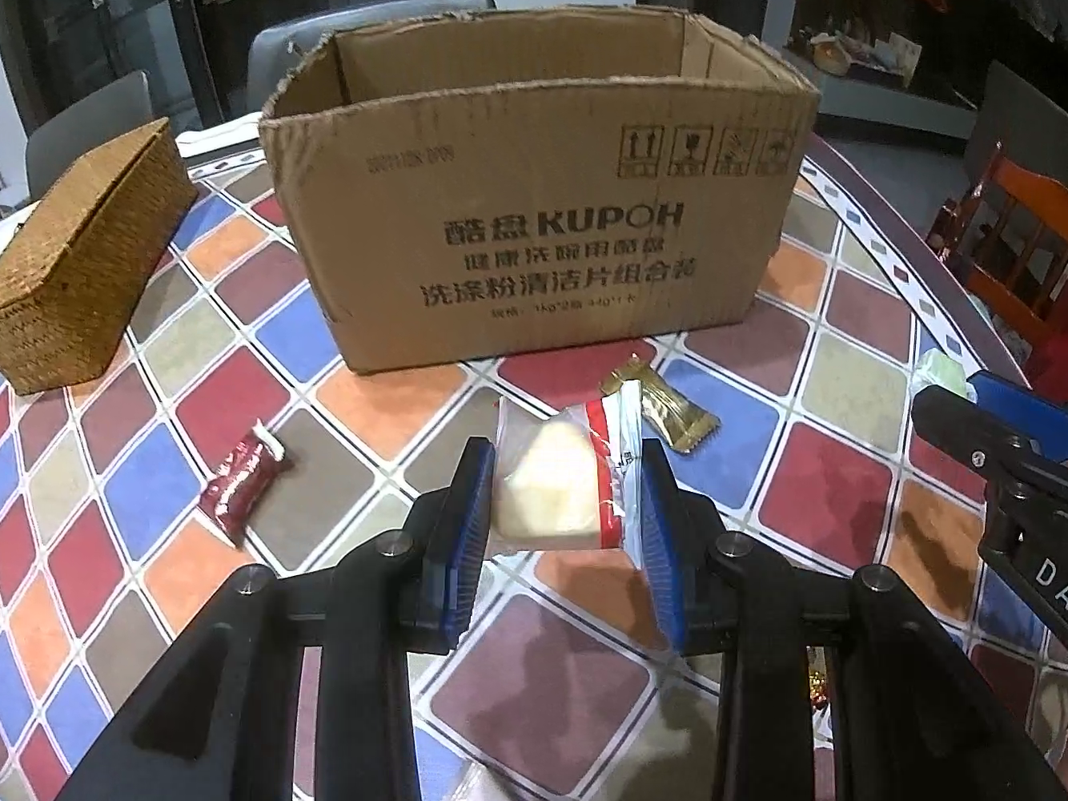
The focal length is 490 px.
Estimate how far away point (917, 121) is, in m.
1.984
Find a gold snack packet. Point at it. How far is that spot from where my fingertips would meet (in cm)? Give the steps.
Where the fingertips would meet: pixel (561, 455), depth ≈ 13.1 cm
Gold snack packet: pixel (686, 424), depth ≈ 23.5 cm
Ahead = object depth - fingertip depth = 23.5 - 13.1 = 10.4 cm
Right of the fingertips ≈ 6.1 cm
Down from the fingertips ≈ 1.3 cm
Distance = √(ahead² + right² + down²) = √(10.4² + 6.1² + 1.3²) = 12.1 cm
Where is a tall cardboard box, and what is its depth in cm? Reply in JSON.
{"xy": [503, 182], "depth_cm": 18.3}
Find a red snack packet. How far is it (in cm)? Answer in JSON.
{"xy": [254, 460], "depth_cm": 20.2}
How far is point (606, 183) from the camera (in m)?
0.191
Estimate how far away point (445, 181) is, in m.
0.177
